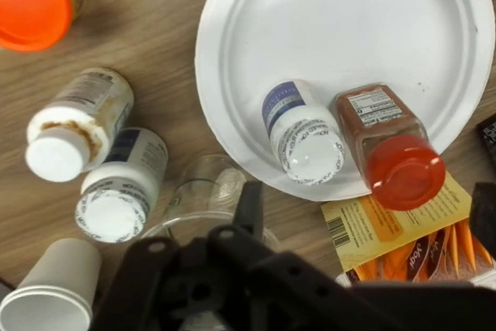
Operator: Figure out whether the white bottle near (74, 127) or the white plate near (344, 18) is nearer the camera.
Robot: The white bottle.
